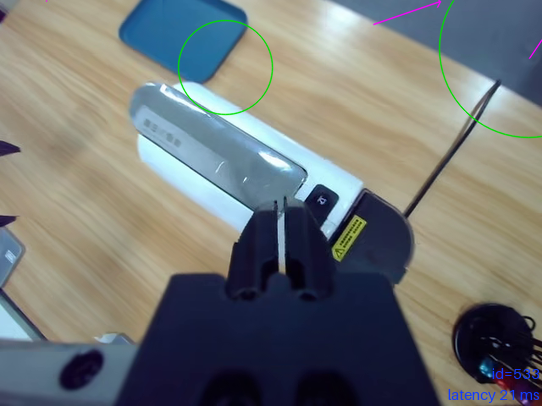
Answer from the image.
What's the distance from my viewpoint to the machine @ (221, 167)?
8.0 in
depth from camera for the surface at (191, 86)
9.1 in
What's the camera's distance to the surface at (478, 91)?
15.7 in
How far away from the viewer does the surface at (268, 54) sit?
17.9 in
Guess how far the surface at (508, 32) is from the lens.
45.0 in
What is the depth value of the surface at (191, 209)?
17.3 in
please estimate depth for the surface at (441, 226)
15.1 in
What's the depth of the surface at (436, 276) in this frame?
14.8 in
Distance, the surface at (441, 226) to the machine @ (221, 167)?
13.8 in
